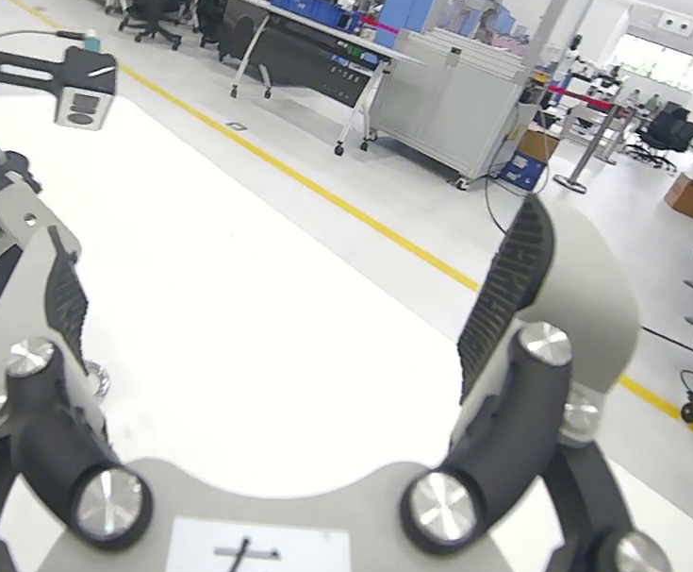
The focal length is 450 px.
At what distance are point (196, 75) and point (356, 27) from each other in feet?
4.37

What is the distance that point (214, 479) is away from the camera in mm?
281

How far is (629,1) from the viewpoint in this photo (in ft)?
17.03

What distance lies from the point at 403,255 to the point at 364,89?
4.429 feet

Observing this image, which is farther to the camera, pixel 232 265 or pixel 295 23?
pixel 295 23

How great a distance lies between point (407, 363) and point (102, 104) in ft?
1.08

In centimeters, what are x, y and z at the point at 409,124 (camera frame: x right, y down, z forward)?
(44.6, -111.4, 316.8)

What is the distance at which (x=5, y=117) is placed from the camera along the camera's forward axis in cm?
50.3

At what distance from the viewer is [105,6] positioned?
13.572ft

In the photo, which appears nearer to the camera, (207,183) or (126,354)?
(126,354)

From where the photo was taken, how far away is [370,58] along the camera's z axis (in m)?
2.90

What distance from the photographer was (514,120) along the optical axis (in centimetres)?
305.8

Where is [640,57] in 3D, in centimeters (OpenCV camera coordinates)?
(347.7, -265.5, 549.3)

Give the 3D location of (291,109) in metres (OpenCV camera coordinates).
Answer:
(-0.407, -1.337, 3.342)

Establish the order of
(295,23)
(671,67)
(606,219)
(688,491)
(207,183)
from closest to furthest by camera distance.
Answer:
(207,183)
(688,491)
(295,23)
(606,219)
(671,67)

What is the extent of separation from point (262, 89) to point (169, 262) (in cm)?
358.8

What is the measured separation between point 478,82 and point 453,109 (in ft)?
0.74

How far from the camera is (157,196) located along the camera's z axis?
484 millimetres

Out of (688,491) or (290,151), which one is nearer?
(688,491)

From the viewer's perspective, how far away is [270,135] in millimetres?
2759

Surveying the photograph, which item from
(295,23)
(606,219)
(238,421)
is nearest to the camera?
(238,421)

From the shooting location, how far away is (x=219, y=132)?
2561 mm

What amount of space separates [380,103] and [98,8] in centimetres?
343.1
